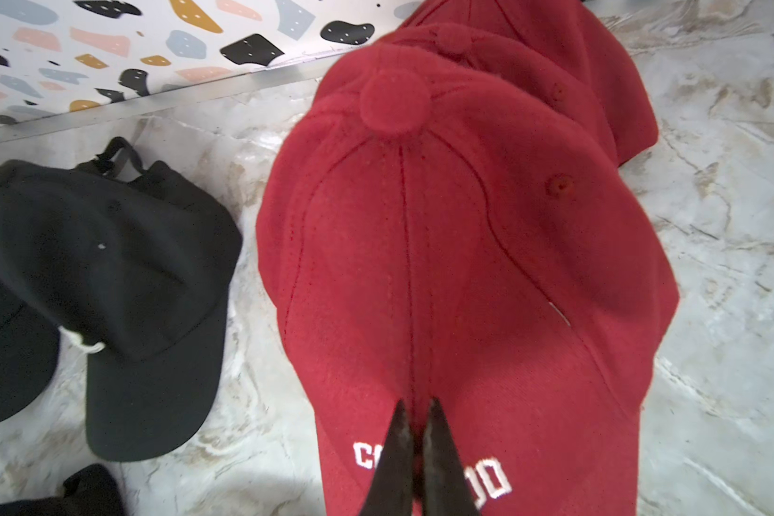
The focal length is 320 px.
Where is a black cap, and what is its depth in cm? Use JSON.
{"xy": [115, 255], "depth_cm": 22.5}
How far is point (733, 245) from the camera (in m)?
0.195
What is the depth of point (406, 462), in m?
0.069
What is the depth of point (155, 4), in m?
0.254
